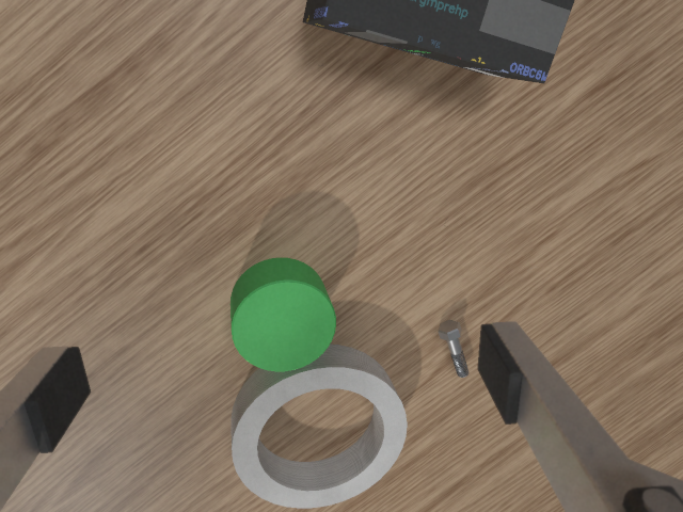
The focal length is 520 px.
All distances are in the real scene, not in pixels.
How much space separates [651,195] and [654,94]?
0.06m

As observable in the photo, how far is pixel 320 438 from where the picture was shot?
334 millimetres

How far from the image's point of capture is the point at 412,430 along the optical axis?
0.35 meters

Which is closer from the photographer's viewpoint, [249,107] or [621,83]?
[249,107]

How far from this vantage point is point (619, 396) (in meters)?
0.38

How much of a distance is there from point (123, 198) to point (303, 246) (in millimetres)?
93

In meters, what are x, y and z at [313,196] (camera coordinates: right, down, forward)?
(-0.015, -0.031, 0.270)

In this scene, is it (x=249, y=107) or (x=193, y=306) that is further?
(x=193, y=306)

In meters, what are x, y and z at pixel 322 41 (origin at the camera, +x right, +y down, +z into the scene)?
(-0.009, -0.101, 0.241)

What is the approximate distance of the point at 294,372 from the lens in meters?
0.28

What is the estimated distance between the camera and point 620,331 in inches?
13.92

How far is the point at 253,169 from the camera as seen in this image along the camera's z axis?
10.13 inches

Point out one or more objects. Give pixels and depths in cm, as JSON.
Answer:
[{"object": "bolt", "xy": [455, 347], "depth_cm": 31.5}, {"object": "cylinder", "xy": [281, 315], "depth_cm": 25.8}]

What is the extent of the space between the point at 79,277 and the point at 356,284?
0.14 metres

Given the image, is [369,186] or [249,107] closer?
[249,107]

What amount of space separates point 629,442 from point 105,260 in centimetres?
39.7

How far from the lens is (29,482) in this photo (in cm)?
30.0

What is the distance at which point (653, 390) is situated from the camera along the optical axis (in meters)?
0.38
